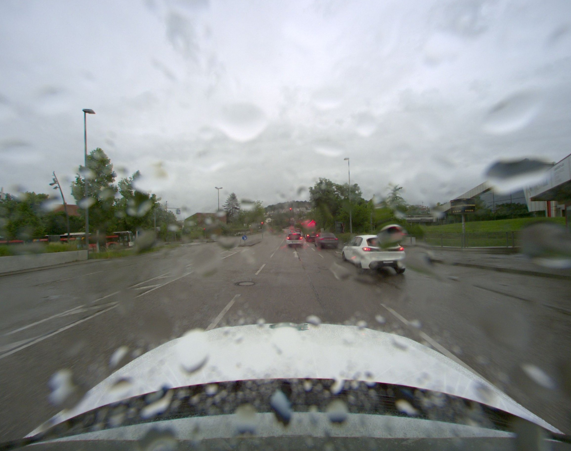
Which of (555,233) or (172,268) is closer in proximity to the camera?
(172,268)

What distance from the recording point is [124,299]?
559 centimetres

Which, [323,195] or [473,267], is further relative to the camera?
[323,195]

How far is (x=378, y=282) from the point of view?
8.18 meters

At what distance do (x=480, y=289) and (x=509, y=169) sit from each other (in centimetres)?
7089

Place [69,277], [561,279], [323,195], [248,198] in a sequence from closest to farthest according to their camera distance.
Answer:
1. [561,279]
2. [69,277]
3. [248,198]
4. [323,195]

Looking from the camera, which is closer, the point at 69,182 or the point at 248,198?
the point at 69,182

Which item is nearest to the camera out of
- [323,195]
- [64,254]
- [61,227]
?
[64,254]

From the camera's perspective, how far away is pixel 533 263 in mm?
8797

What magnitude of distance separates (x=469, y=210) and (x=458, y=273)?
10.8 m

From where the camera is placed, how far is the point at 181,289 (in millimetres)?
6590

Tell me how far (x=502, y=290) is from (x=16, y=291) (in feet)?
43.0

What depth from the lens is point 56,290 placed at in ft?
22.7

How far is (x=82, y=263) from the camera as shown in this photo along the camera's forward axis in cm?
1382

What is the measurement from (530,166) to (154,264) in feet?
243

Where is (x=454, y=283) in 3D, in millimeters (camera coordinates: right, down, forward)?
(4945, 1692, 6991)

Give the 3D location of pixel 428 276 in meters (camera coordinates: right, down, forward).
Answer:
(4.97, 1.76, 8.27)

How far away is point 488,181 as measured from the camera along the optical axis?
61365mm

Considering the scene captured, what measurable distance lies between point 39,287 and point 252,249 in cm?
1557

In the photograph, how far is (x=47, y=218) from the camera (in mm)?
46969

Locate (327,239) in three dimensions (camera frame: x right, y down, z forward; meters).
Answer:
(3.84, 1.30, 21.86)

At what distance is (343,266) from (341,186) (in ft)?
109

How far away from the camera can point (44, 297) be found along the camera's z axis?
613cm
